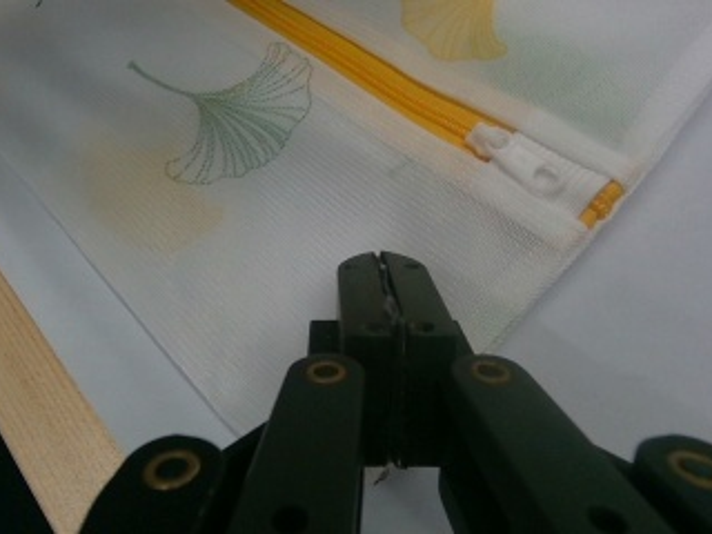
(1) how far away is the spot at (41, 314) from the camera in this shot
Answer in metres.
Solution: Somewhere near 0.137 metres.
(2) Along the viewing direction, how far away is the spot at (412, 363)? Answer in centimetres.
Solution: Approximately 7.4 centimetres.
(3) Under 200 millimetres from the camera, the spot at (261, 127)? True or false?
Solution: true
